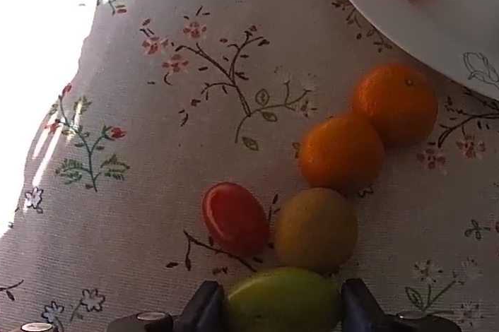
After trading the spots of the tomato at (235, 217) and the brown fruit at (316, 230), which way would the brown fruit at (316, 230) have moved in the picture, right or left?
left
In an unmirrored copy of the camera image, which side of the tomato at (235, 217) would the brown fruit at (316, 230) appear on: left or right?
right
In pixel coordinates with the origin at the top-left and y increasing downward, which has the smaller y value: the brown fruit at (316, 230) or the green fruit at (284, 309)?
the brown fruit
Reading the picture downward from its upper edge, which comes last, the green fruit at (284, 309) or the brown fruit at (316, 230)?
the green fruit
